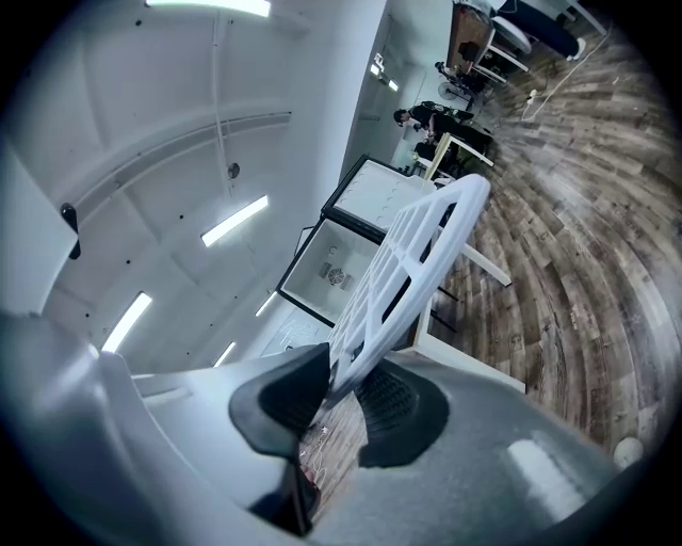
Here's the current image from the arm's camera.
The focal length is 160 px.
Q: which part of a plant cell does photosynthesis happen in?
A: the chloroplast
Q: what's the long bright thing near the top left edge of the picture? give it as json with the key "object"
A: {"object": "ceiling light"}
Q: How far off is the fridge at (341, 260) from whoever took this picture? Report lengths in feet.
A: Its depth is about 2.9 ft.
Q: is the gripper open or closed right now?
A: it's closed on something it's holding.
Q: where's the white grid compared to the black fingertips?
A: the white grid is pinched between the two black fingertips.
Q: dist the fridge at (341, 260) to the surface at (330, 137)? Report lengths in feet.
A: Straight line: 8.6 ft.
